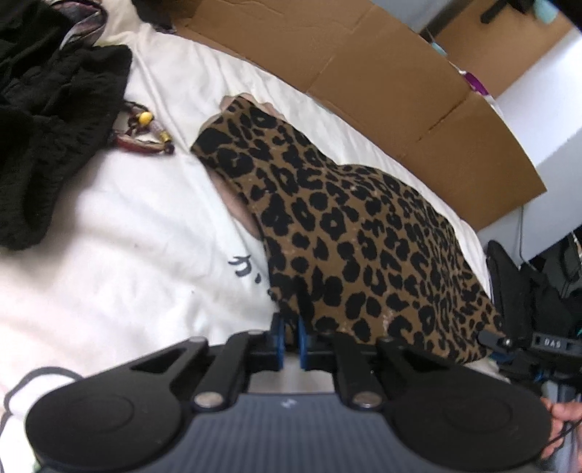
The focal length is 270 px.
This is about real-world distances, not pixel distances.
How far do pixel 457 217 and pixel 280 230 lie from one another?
378 millimetres

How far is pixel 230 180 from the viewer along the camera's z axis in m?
0.170

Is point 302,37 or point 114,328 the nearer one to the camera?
point 114,328

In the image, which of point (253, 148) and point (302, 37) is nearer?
point (253, 148)

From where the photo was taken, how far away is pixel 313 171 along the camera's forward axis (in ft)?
0.664

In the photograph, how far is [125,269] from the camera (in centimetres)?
11.0

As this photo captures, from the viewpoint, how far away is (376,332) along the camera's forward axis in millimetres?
163

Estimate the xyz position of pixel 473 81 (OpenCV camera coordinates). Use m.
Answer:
(0.305, -0.283, 0.297)

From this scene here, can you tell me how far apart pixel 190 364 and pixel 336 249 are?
118 millimetres

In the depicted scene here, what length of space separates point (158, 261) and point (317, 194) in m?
0.115

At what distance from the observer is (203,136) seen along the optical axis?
0.544 ft

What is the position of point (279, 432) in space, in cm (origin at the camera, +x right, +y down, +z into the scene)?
(-0.2, 3.8, 4.7)

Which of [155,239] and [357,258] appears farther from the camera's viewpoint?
[357,258]

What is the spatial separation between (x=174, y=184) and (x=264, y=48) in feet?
1.132

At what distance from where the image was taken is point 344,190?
7.78 inches

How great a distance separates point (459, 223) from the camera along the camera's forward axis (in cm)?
37.9

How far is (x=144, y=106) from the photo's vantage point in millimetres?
158
